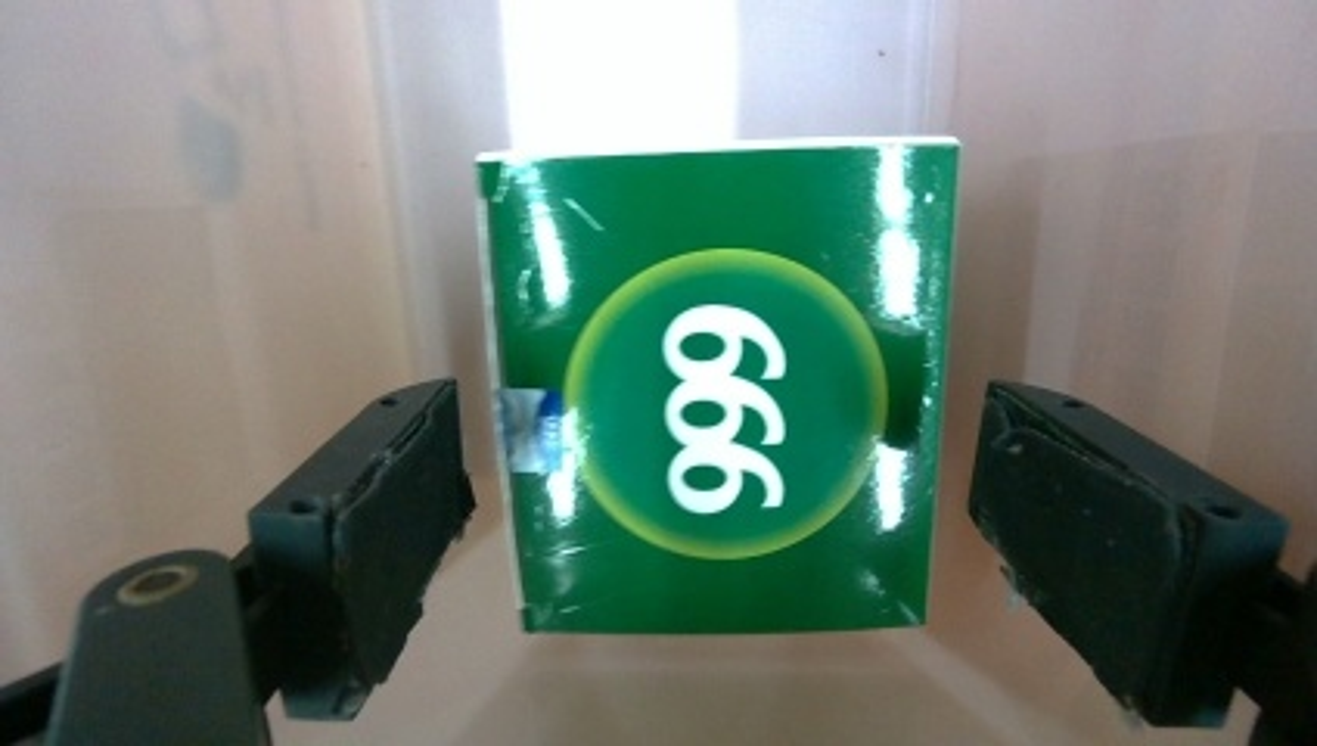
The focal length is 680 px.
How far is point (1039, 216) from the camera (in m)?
0.179
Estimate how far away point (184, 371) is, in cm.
19.9
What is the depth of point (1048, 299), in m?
0.185
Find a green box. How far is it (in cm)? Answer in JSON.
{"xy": [719, 281], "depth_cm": 11.3}
